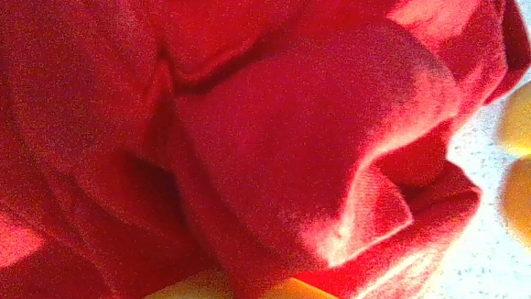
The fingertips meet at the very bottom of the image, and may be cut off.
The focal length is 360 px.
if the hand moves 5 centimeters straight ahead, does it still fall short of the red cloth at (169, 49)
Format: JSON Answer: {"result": false}
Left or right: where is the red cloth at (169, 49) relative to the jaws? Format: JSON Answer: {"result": "left"}
